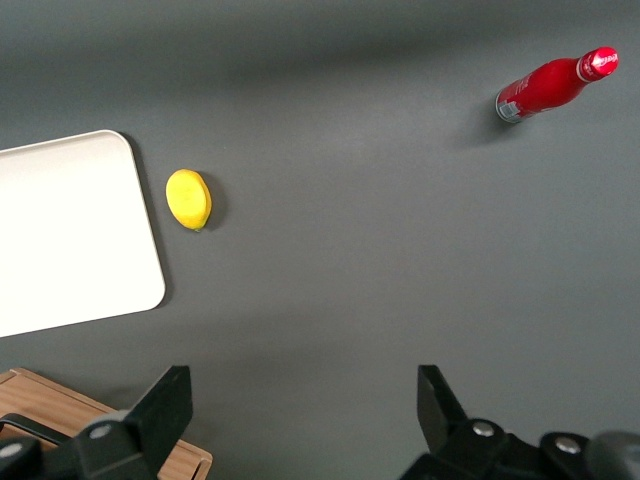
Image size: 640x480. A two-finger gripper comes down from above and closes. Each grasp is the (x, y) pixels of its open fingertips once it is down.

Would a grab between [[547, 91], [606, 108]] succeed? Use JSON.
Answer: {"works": false, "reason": "misses"}

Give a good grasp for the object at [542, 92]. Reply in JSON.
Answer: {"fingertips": [[570, 51], [586, 96]]}

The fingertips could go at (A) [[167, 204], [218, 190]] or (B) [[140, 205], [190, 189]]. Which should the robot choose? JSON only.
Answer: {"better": "A", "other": "finger_hits_object"}

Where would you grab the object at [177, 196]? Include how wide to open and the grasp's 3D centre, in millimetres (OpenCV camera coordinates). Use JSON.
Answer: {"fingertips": [[164, 192], [215, 217]], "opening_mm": 82, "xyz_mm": [-196, -52, 560]}

